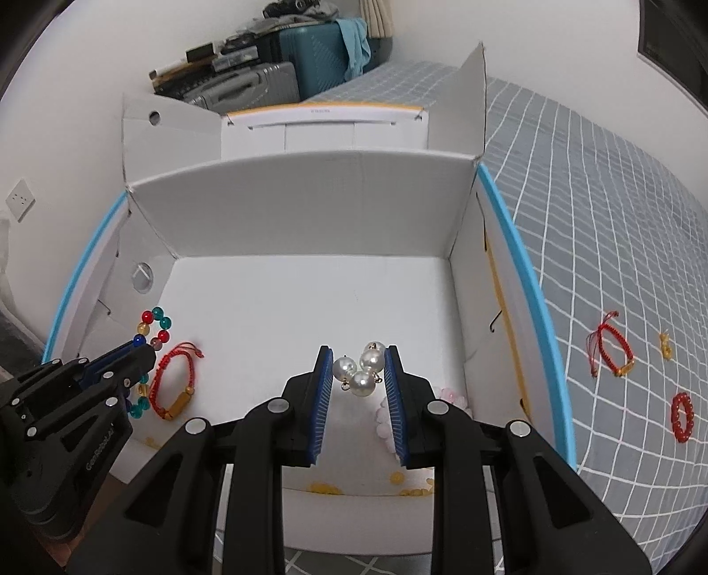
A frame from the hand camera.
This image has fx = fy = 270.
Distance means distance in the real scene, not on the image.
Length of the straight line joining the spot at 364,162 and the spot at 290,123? ~0.268 m
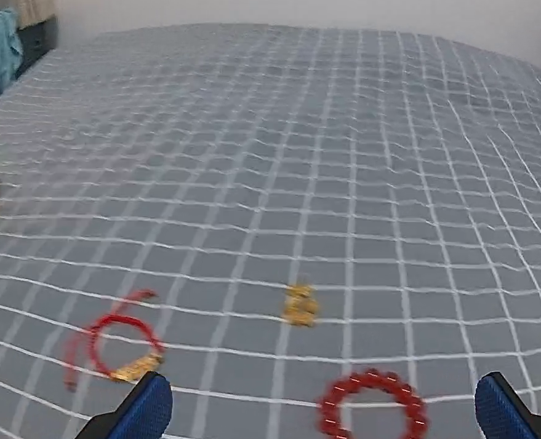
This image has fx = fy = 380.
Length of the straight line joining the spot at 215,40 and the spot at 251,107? ~0.374 m
